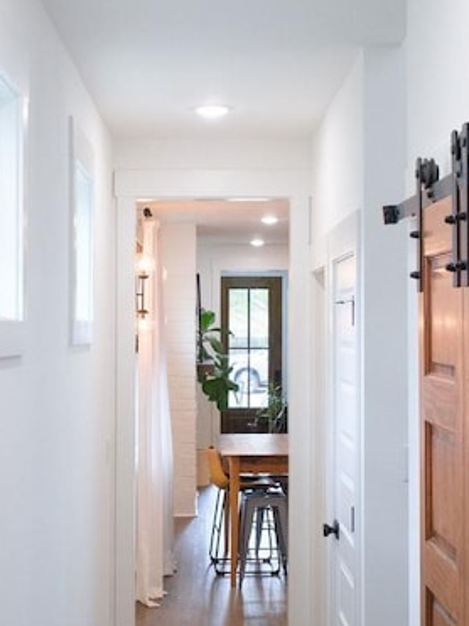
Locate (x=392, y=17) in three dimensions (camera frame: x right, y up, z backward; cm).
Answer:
(46, 86, -324)

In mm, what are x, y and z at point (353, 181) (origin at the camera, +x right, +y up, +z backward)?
(415, 459, -3827)

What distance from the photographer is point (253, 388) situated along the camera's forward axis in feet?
38.0

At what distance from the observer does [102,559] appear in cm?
465

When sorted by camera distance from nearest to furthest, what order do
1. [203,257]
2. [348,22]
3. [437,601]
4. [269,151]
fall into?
[437,601] < [348,22] < [269,151] < [203,257]

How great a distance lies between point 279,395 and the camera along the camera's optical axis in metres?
11.2

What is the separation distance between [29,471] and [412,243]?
1.41m

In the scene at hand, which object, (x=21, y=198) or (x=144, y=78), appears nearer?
(x=21, y=198)

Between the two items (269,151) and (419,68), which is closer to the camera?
(419,68)

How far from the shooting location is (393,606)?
347 centimetres

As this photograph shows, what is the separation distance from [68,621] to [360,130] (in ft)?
6.30

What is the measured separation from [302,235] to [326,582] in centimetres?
170

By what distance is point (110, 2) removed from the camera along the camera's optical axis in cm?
309

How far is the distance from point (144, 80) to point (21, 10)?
4.53 ft

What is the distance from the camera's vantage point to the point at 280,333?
456 inches

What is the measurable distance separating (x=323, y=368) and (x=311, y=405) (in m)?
0.23

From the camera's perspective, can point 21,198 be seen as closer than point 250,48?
Yes

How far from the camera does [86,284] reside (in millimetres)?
4160

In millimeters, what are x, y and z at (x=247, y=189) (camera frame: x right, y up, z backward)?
(58, 596, -5273)

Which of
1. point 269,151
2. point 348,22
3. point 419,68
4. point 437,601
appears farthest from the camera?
point 269,151

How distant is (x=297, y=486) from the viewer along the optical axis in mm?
5207

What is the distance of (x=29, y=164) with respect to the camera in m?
2.74

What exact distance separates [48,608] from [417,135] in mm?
1675
